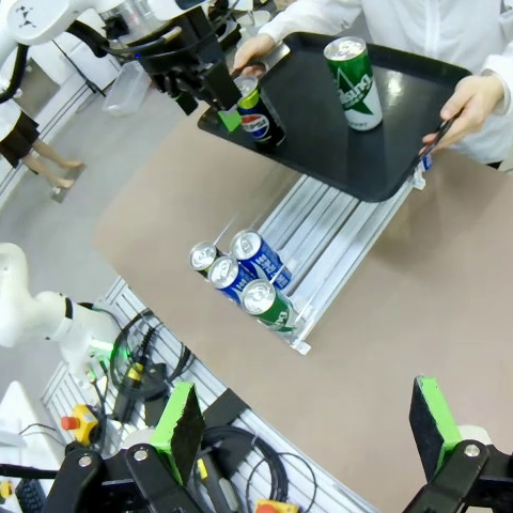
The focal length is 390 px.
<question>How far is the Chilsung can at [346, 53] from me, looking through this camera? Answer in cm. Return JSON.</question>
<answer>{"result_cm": 43.1}</answer>
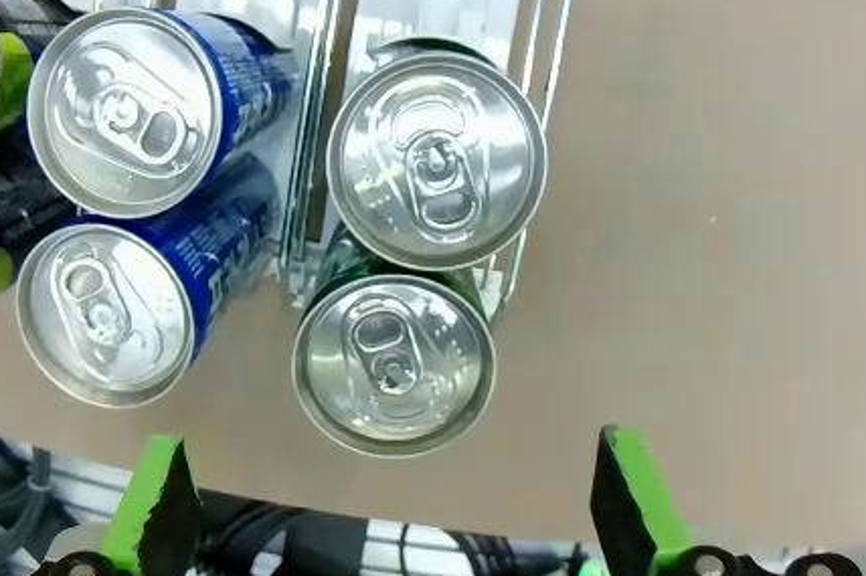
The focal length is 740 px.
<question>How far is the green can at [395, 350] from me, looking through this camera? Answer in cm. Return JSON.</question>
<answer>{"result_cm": 18.1}</answer>
